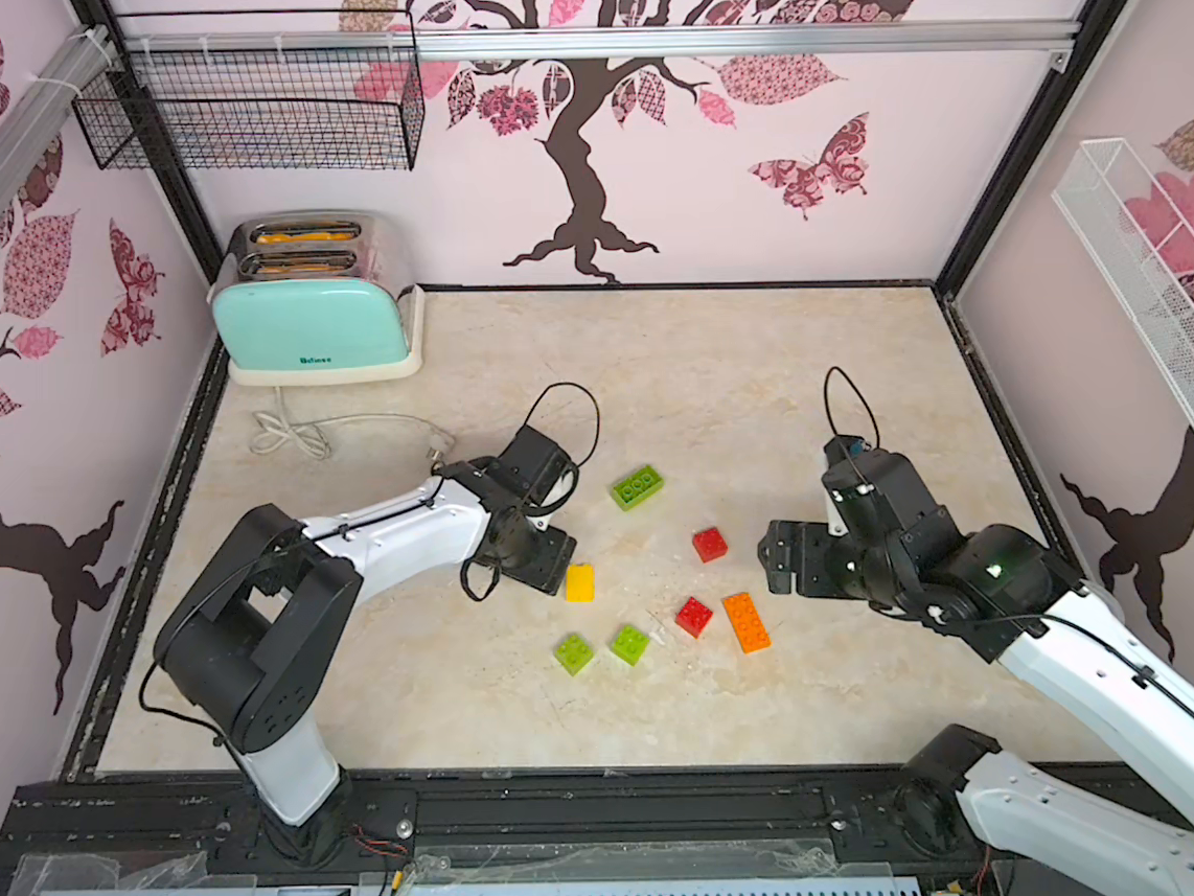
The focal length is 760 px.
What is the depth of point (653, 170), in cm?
113.0
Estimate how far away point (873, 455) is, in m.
0.612
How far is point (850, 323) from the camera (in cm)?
119.1
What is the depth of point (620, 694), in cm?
84.1
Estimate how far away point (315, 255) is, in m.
1.033
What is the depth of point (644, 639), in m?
0.870
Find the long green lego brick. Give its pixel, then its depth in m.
(632, 494), 0.977 m
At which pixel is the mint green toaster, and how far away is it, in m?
(295, 288), 1.006 m
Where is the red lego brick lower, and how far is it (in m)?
(694, 617), 0.872 m
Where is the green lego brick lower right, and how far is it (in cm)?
(630, 644), 85.6 cm
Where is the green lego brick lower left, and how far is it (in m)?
(575, 651), 0.855 m
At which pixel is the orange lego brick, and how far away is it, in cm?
(743, 614), 88.9 cm
